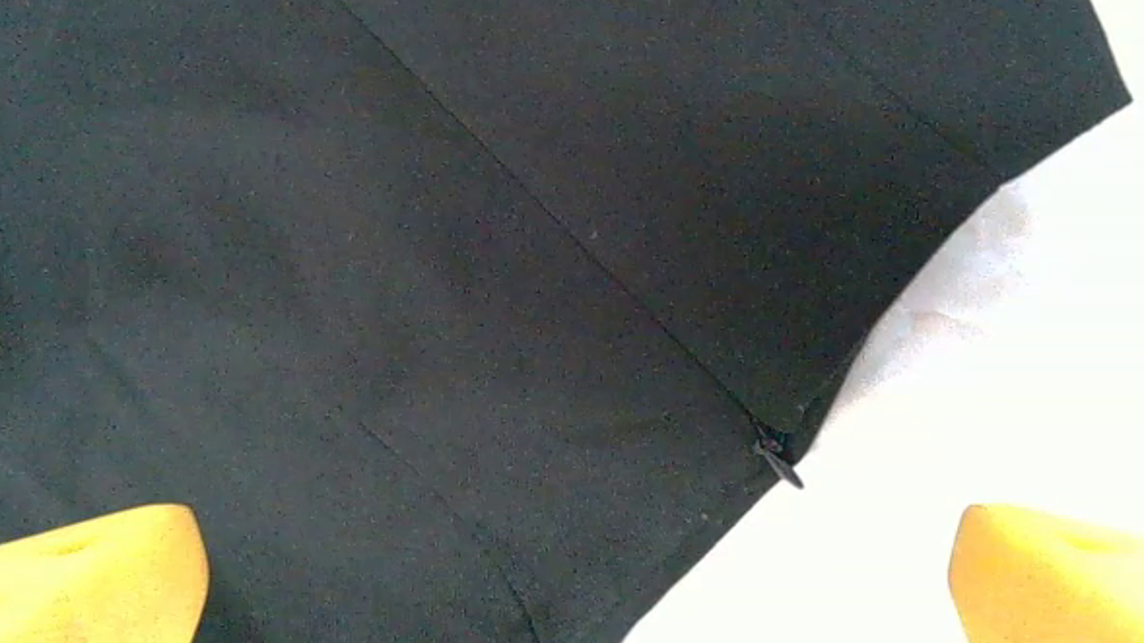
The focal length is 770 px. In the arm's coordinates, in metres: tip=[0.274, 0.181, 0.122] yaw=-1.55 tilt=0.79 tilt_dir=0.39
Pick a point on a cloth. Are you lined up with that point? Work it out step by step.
Cloth: pixel (437, 169)
Spot straight below the gripper: (721, 503)
Offset right in the image: about -0.078 m
Offset up in the image: about 0.096 m
Image right, in the arm's axes = (cos(yaw), sin(yaw)) = (cos(-1.55), sin(-1.55)) = (0.021, -1.000)
Image up, in the arm's axes = (-sin(yaw), cos(yaw)) = (1.000, 0.021)
Move = offset right * image right + offset up * image up = -0.078 * (0.021, -1.000) + 0.096 * (1.000, 0.021) = (0.094, 0.080) m
Target = tip + move = (0.274, 0.181) + (0.094, 0.080) = (0.368, 0.261) m
Length of the move = sqrt(0.094^2 + 0.080^2) = 0.123 m
Lined up (within 0.02 m)? 0.123 >= 0.02, so no
